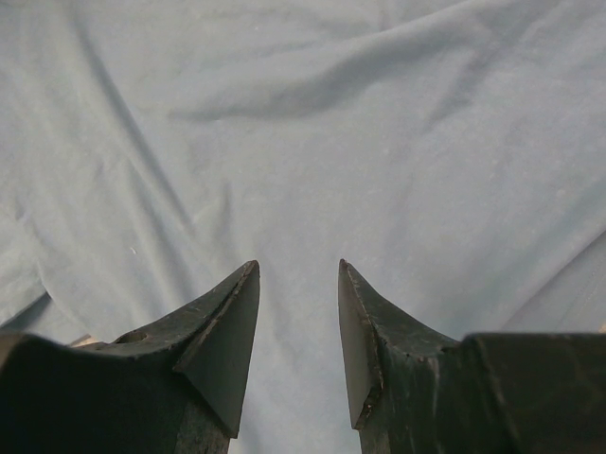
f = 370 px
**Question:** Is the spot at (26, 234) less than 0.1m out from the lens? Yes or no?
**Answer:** no

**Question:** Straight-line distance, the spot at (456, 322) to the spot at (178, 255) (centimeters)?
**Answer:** about 22.9cm

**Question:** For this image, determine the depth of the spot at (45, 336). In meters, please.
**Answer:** about 0.338m

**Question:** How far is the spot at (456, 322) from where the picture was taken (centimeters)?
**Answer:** about 27.6cm

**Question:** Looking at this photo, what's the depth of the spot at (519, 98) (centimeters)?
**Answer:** about 26.9cm

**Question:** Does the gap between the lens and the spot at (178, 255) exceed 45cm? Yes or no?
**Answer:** no

